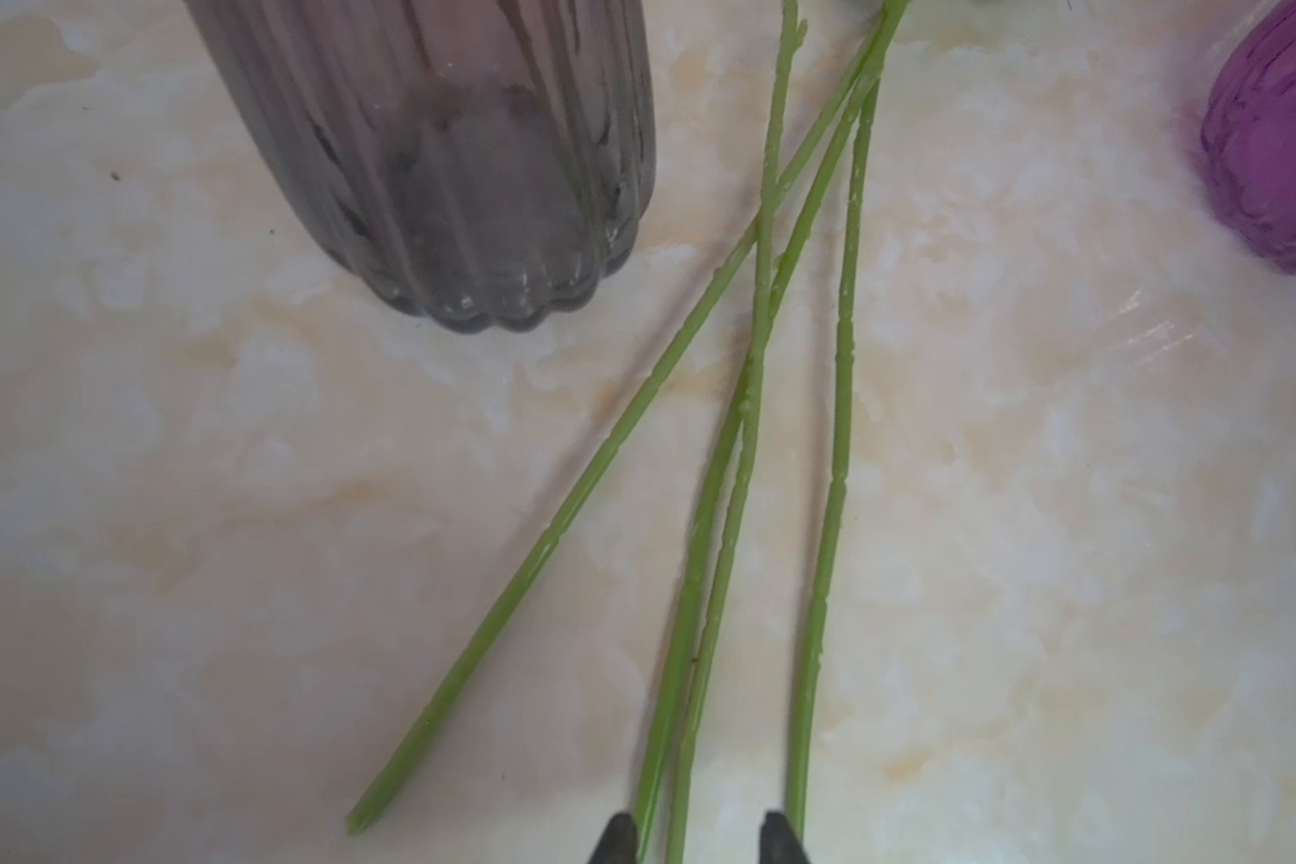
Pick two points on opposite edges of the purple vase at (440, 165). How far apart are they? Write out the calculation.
True span ≈ 9.5 cm
Edge pixels: (268, 165), (653, 165)
Span in pixels = 653 - 268 = 385 px
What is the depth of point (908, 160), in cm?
21.5
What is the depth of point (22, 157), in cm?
17.5
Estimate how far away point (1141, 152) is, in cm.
23.0
